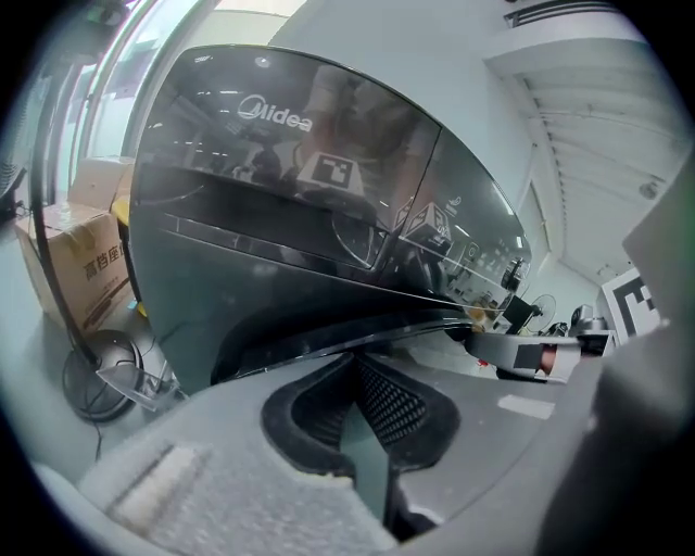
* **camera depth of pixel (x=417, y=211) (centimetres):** 11
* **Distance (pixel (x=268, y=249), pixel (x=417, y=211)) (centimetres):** 11
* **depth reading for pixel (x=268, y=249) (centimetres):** 10
